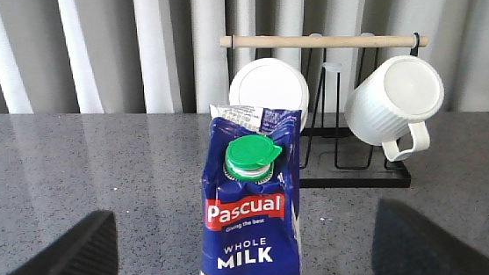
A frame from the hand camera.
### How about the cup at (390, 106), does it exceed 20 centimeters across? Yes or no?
No

